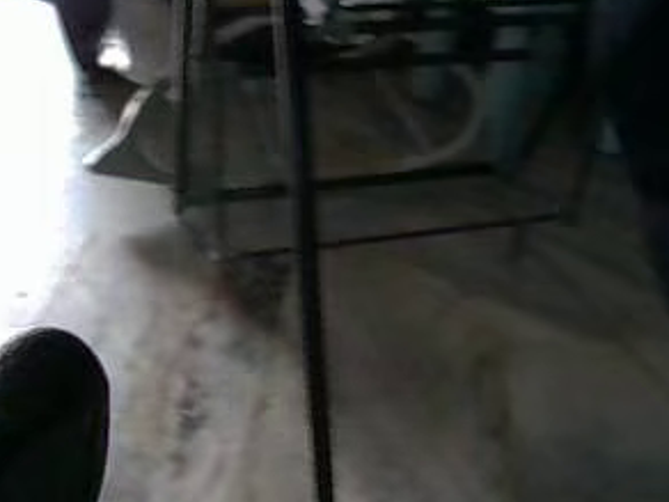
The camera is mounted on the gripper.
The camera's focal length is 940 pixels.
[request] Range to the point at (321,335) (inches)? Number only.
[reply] 27.2
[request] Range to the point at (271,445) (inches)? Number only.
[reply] 39.1
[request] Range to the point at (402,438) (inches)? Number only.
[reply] 39.9
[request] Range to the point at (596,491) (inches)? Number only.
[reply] 38.0
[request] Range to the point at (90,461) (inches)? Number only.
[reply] 3.7
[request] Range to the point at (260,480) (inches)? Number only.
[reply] 37.6
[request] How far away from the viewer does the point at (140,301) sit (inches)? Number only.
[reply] 46.3
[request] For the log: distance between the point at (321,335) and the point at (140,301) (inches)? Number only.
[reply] 21.3
